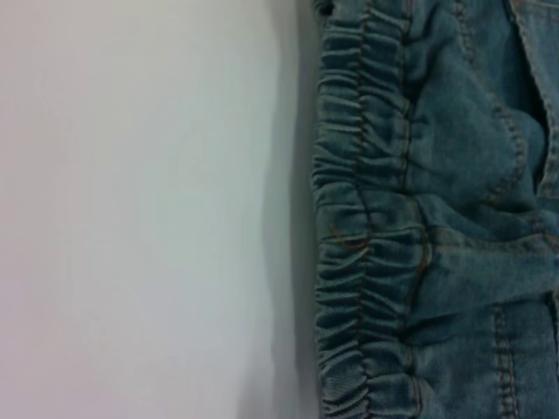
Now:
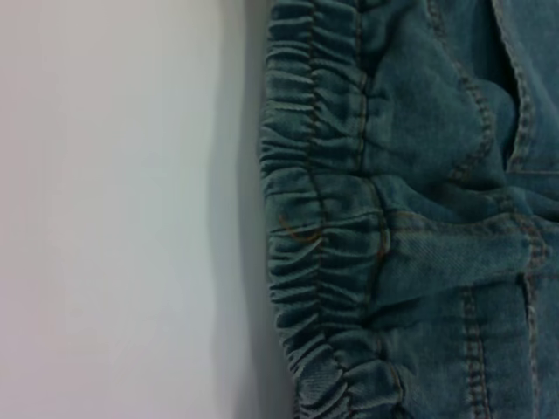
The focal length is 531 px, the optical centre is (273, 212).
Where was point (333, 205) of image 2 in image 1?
[379, 218]
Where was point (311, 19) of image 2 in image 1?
[359, 51]
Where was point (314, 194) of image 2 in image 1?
[362, 207]
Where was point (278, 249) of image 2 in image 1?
[327, 254]
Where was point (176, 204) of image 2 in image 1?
[237, 213]
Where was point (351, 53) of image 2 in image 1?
[395, 82]
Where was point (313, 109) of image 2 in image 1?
[360, 131]
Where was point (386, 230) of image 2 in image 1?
[428, 243]
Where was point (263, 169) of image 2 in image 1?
[315, 183]
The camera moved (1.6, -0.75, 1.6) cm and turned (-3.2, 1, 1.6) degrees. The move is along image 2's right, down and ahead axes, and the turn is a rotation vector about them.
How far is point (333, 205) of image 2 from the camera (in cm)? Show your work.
Match in image 1: (379, 218)
Lens distortion: small
Without the rotation = (379, 218) rotated by (3.2, -1, -1.6) degrees = (369, 186)
Parallax in x = 369 − 333 = 36 px
Pixels from centre = 369 − 273 = 96 px
Depth = (focal length × move right − pixels from centre × move ahead) / parallax = (531 × 1.6 − 96 × 1.6) / 36 = (849.6 − 153.6) / 36 = 696 / 36 = 19.3 cm
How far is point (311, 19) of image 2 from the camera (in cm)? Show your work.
Match in image 1: (359, 51)
Lens distortion: small
Without the rotation = (359, 51) rotated by (3.2, -1, -1.6) degrees = (346, 16)
Parallax in x = 346 − 311 = 35 px
Pixels from centre = 346 − 273 = 73 px
Depth = (focal length × move right − pixels from centre × move ahead) / parallax = (531 × 1.6 − 73 × 1.6) / 35 = (849.6 − 116.8) / 35 = 732.8 / 35 = 20.9 cm
